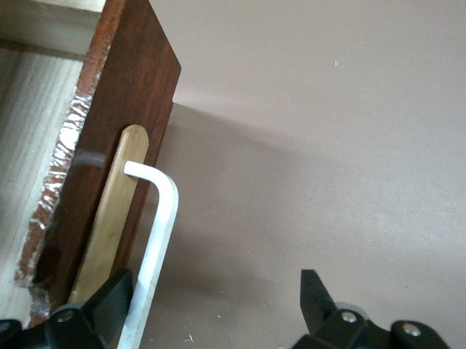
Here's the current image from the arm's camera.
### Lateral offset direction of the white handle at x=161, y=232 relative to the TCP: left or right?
left

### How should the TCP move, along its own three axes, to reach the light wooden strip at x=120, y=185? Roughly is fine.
6 cm to the left, 6 cm up and 1 cm forward

